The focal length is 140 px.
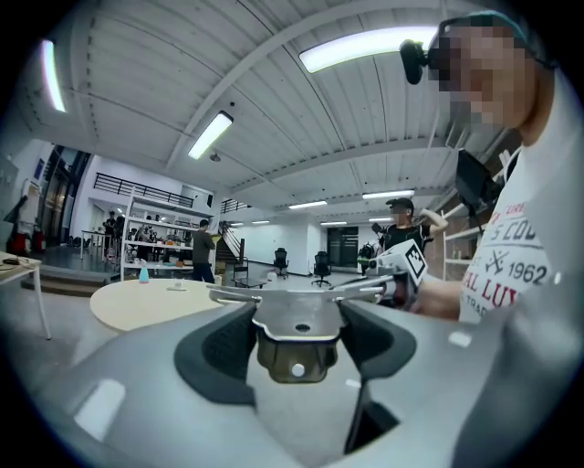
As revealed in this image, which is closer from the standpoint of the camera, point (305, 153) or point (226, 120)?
point (226, 120)

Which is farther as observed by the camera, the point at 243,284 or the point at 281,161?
the point at 243,284

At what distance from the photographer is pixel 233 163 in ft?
8.250

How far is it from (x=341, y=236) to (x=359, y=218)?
105.1cm

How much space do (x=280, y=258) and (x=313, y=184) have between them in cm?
306.1

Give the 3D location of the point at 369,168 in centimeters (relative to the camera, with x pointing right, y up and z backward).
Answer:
(152.0, 131.5, -240.1)

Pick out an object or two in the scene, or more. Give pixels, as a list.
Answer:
- bracket [296, 340]

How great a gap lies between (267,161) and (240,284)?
3.008m

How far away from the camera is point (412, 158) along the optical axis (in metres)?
1.810

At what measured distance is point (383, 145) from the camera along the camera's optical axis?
1.652m

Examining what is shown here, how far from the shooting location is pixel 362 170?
248.8 centimetres

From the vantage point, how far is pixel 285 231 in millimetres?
5649

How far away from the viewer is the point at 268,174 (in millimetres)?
2913

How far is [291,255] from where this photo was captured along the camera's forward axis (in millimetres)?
5532

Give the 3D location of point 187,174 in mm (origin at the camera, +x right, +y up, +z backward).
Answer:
(-2545, 1450, -2681)

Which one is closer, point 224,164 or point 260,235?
point 224,164

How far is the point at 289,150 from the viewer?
84.70 inches

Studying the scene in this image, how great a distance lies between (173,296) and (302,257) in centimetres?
482.1
